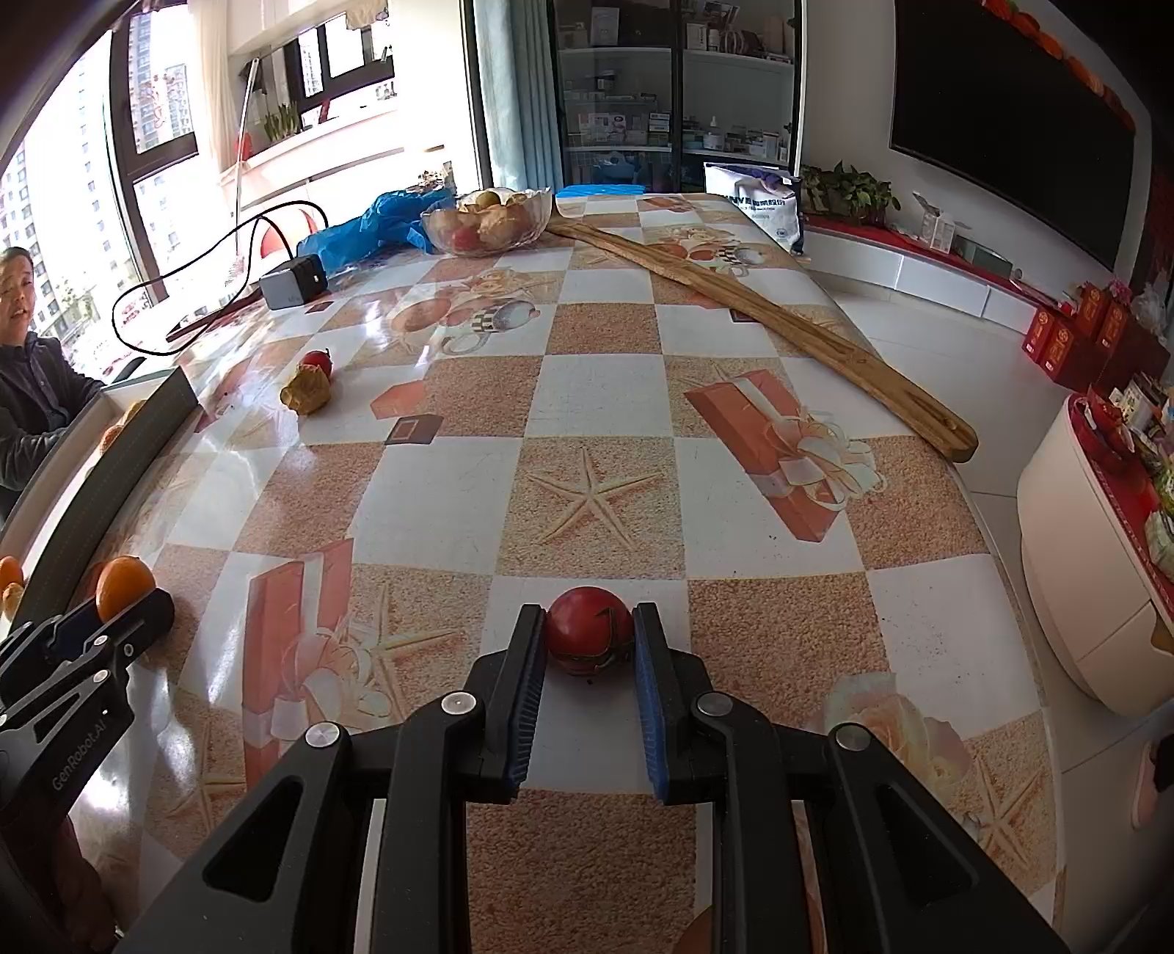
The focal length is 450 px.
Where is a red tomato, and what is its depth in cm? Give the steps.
Pixel: (588, 621)
Edge pixels: (571, 589), (604, 668)
Size in the image = √((604 − 571)² + (668 − 589)²) = 86 px
Actual size ≈ 2.2 cm
Depth = focal length × actual size / size in the image = 450 × 2.2 / 86 = 11.5 cm
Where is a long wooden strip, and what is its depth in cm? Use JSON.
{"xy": [919, 409], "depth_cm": 16.8}
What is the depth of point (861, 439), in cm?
17.2
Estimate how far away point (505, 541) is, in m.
0.149
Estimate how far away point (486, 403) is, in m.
0.199
